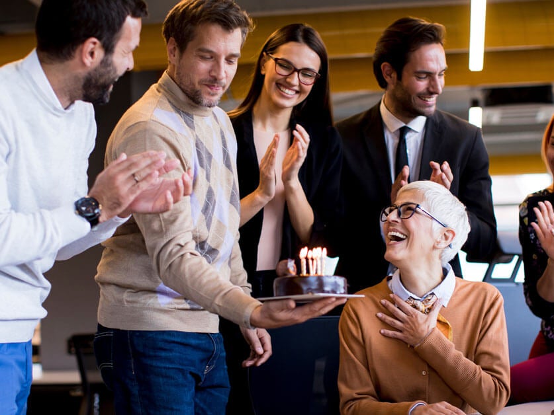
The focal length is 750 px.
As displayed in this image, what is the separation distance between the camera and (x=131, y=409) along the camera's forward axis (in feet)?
6.12

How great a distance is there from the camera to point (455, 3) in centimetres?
664

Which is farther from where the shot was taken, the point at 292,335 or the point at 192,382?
the point at 292,335

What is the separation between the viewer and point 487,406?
6.85ft

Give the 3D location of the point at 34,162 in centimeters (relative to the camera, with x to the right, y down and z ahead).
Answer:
(-51, -9, 158)

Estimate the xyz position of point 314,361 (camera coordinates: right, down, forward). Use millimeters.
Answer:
(115, 481, 2351)

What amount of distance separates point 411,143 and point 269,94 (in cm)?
65

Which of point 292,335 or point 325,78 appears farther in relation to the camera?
point 325,78

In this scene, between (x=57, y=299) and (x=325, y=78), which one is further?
(x=57, y=299)

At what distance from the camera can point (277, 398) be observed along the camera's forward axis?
7.61 feet

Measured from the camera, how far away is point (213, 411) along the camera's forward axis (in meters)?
2.02

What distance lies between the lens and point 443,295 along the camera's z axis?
224 cm

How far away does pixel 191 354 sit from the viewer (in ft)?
6.26

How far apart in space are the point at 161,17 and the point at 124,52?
5329 mm

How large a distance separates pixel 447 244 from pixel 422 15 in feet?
15.1

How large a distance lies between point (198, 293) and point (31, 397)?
6.11 metres

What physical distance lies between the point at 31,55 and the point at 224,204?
27.2 inches

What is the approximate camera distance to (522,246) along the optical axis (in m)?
2.91

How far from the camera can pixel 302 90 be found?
267 cm

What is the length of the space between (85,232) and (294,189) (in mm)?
1102

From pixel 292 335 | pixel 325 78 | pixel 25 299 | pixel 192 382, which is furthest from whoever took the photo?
pixel 325 78

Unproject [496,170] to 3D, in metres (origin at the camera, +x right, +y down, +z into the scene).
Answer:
(3.60, -0.61, 12.39)

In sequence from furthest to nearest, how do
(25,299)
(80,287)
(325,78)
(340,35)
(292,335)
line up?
(80,287)
(340,35)
(325,78)
(292,335)
(25,299)
